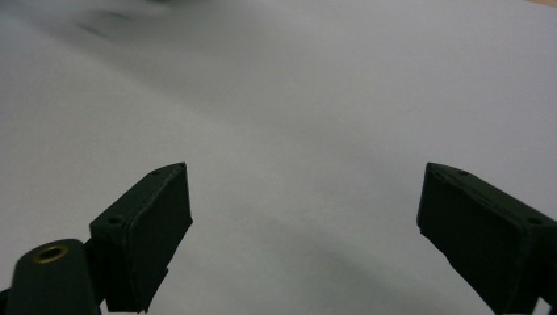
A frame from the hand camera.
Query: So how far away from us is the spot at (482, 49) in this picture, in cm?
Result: Around 24.0 centimeters
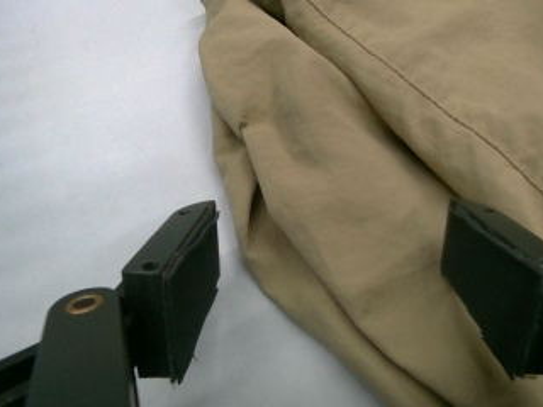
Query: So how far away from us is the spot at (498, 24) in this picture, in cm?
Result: Around 15.3 centimeters
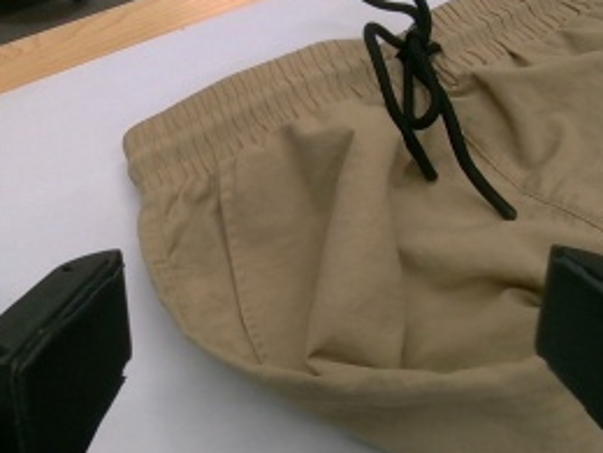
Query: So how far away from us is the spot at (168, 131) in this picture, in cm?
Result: Around 25.5 centimeters
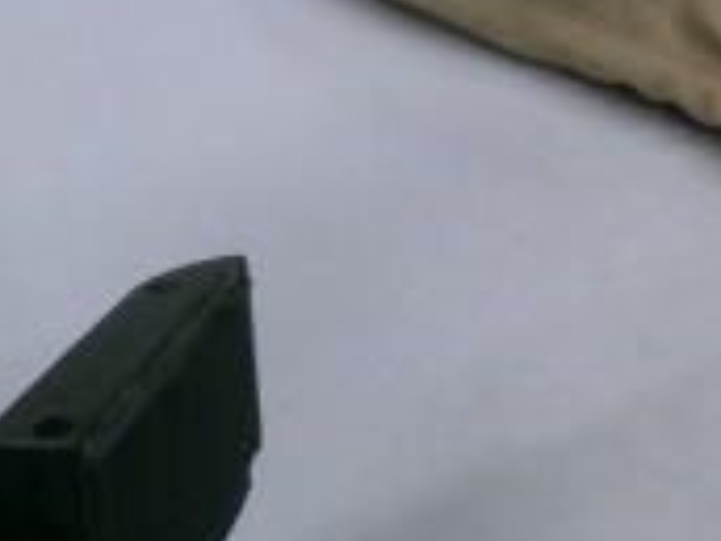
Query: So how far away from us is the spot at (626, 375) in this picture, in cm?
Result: Around 15.3 centimeters
